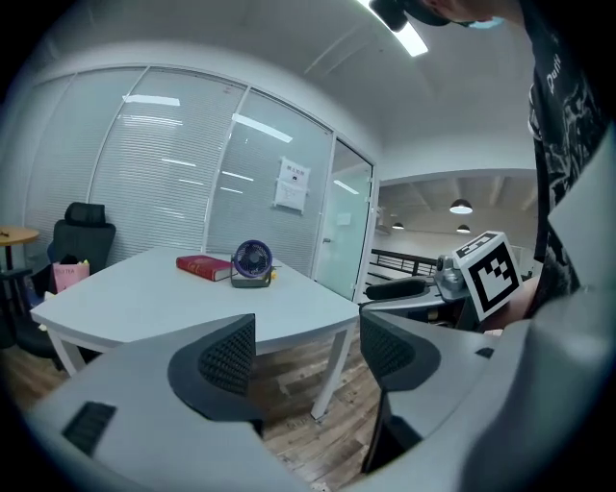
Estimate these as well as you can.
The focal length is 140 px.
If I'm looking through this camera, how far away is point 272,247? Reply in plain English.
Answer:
Roughly 1.37 metres.
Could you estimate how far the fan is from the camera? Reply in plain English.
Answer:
It's 0.56 metres away.
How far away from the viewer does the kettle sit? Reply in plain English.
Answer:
I can't tell, because I don't see any kettle.
